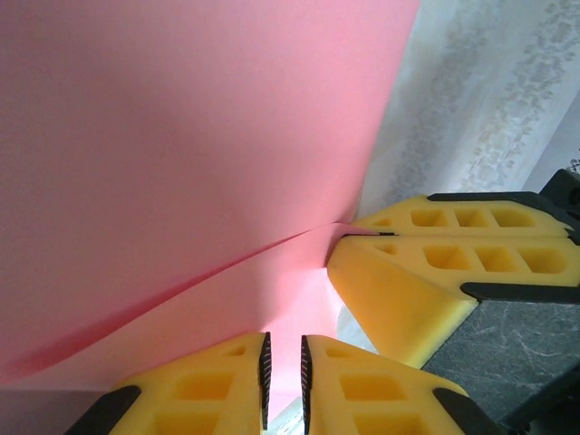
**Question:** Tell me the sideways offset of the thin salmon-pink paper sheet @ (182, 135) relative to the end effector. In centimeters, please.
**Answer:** 1.6 to the left

